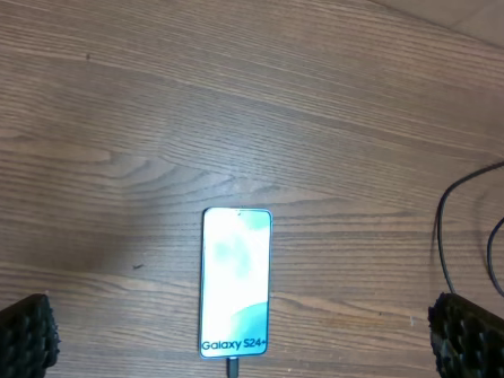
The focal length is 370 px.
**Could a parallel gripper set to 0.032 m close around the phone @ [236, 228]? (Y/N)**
N

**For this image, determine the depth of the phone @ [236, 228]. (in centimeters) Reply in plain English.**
In camera coordinates, the phone @ [236, 228] has a depth of 39.2 cm.

